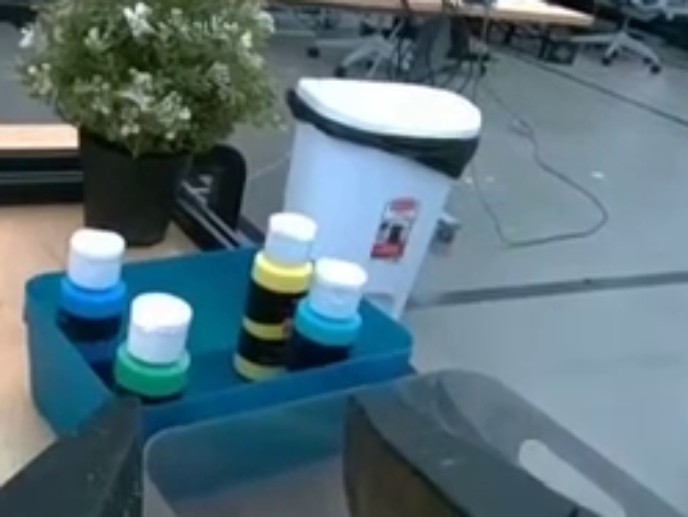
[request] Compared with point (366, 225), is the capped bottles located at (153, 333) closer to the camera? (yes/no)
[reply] yes
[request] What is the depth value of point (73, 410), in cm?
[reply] Seen from the camera, point (73, 410) lies at a depth of 42 cm.
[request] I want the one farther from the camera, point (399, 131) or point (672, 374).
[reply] Ranking point (399, 131) and point (672, 374) by depth, the farther comes out as point (672, 374).
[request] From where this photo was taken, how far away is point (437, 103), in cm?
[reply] Point (437, 103) lies at roughly 231 cm from the camera.
